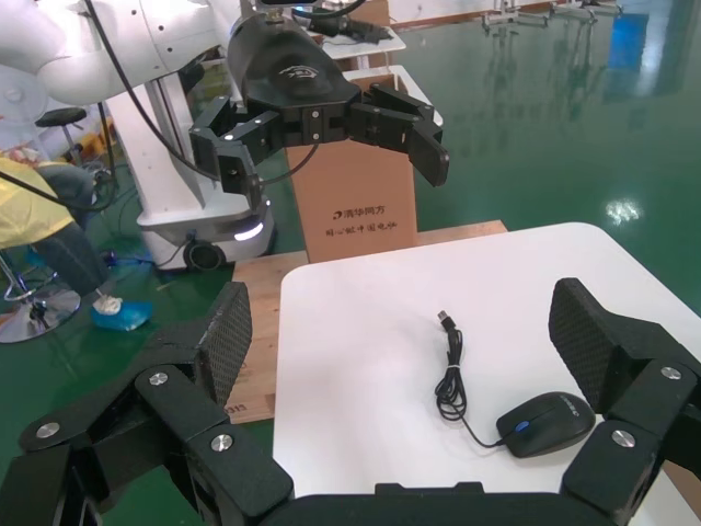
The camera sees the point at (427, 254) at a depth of 80 cm.
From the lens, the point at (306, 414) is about 55 cm away.
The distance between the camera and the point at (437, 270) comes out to 77 cm.
